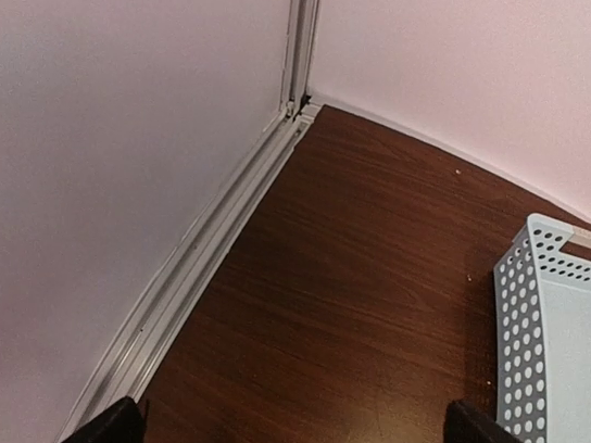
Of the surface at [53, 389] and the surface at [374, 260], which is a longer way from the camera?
the surface at [374, 260]
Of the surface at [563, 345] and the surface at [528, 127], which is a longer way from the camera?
the surface at [528, 127]
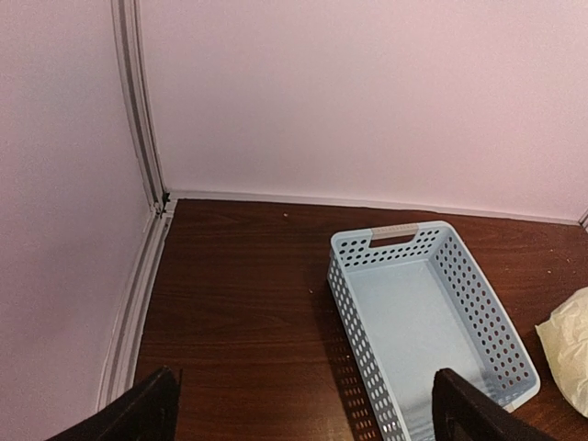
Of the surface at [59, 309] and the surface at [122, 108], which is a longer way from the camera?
the surface at [122, 108]
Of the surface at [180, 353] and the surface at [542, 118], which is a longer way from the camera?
the surface at [542, 118]
